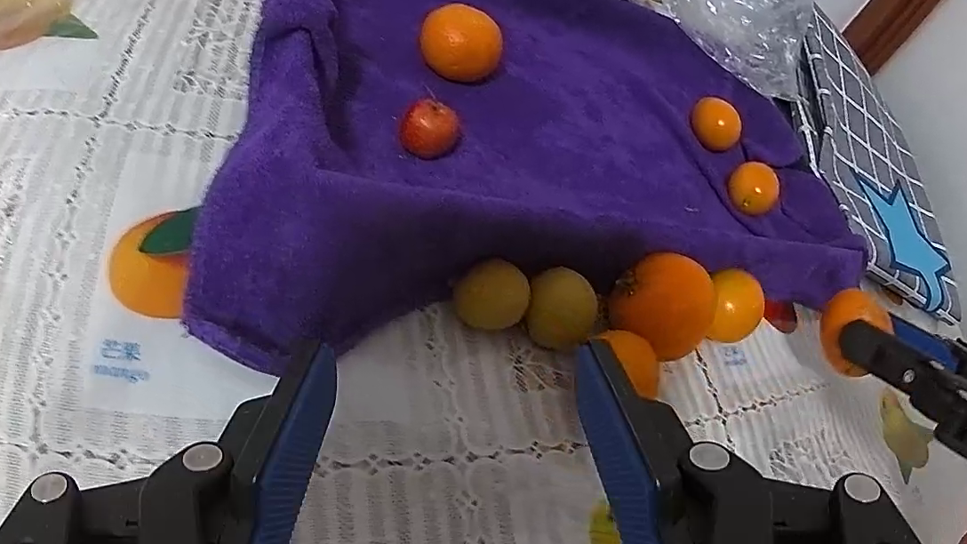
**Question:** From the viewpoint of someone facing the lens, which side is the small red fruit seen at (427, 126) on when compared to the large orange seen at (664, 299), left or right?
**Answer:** right

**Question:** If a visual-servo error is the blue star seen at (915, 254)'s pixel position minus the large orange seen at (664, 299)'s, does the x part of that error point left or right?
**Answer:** right

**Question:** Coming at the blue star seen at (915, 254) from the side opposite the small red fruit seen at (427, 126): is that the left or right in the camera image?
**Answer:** right

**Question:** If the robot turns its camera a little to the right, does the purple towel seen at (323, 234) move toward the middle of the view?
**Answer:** no

